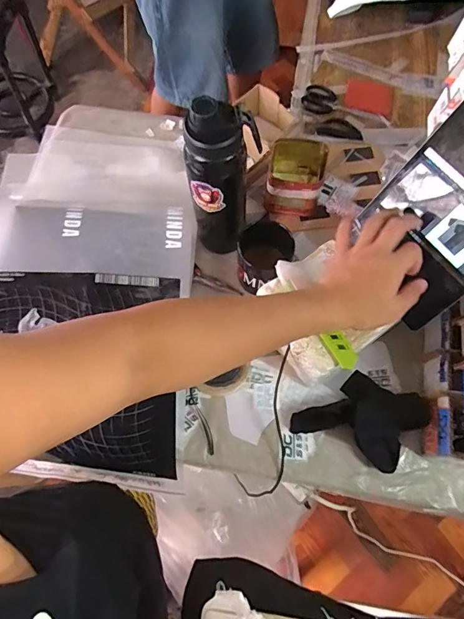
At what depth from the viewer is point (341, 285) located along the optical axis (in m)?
0.441

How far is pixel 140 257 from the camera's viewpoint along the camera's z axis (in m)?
0.604

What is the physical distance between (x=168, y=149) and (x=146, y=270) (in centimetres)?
27.5

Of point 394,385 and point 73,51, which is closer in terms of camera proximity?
point 394,385

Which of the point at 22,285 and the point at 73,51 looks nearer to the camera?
the point at 22,285

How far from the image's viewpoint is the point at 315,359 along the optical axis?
0.517 meters

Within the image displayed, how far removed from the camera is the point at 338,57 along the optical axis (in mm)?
906

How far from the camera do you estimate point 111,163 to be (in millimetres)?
747

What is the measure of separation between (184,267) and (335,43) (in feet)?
2.240

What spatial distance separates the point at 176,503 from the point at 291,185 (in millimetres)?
673

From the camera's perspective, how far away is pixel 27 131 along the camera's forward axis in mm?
1682

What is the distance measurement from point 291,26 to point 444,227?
1639 millimetres

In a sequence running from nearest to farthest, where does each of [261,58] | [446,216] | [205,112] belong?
[205,112] → [446,216] → [261,58]

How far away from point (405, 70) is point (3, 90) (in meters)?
1.563

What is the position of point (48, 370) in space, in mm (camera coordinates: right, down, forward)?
(-116, 39, 264)

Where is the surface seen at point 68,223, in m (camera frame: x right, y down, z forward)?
(-0.240, -0.126, 0.611)

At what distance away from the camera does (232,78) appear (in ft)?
4.490

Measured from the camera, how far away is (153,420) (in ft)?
1.860

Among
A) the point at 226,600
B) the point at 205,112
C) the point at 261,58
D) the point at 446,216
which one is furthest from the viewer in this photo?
the point at 261,58

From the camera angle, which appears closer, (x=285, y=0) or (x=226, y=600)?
(x=226, y=600)

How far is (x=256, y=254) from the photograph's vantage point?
64.7cm

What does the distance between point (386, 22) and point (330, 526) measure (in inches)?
51.29

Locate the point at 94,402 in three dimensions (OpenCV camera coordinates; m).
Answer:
(-0.099, 0.067, 0.301)
